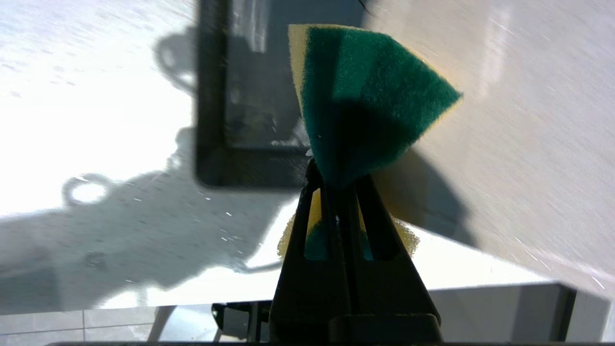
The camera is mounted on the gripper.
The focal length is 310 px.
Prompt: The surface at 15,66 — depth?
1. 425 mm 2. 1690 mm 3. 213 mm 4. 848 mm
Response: 3. 213 mm

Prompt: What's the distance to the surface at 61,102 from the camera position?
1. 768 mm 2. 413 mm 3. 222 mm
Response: 3. 222 mm

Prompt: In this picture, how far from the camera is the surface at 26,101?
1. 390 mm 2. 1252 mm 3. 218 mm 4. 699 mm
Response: 3. 218 mm

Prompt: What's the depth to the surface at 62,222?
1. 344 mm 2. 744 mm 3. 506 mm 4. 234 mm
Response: 4. 234 mm

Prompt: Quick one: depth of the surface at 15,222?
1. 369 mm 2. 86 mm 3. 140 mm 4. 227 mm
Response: 4. 227 mm

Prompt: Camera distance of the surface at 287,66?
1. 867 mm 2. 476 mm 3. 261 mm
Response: 3. 261 mm

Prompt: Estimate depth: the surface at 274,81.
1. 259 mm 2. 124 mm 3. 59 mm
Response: 1. 259 mm

